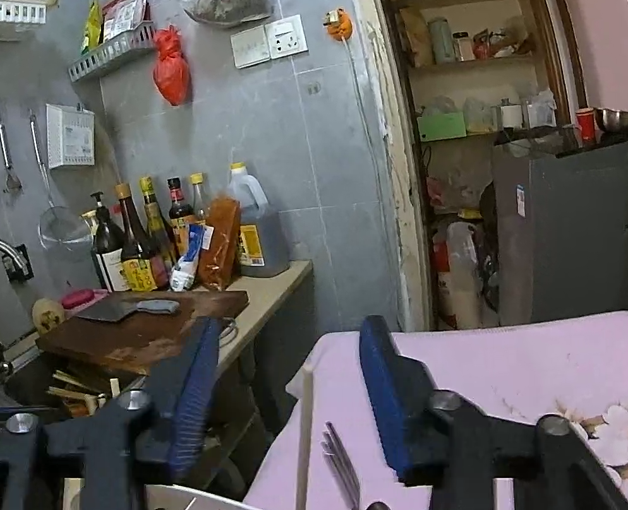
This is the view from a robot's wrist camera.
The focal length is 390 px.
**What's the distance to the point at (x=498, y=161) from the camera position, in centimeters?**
Roughly 134.4cm

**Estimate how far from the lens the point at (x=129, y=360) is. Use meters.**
Roughly 0.520m

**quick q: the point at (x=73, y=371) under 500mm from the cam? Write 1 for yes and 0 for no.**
0

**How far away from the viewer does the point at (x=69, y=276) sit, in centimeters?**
Roughly 83.1cm

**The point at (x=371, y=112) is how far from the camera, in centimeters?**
Roughly 76.2cm

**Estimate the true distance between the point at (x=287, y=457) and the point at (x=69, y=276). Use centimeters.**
Roughly 76.6cm

